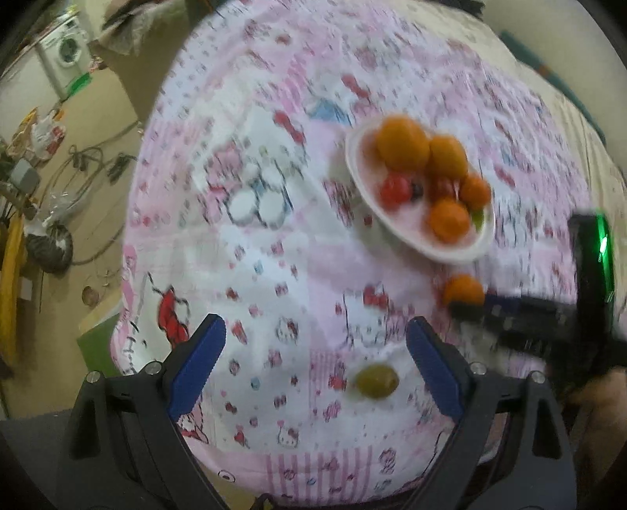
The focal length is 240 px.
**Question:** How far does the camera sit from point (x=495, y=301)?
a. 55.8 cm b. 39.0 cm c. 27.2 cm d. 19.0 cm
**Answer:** d.

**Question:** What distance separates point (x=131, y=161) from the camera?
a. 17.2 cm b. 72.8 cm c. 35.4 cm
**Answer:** b.

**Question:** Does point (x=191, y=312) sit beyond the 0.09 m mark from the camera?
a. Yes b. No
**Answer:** a.

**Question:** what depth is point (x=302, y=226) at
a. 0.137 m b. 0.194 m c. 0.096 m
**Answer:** b.

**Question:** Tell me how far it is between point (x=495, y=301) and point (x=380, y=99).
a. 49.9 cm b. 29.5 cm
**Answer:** b.

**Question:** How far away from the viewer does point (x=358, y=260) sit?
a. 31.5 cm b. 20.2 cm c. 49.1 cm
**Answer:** b.

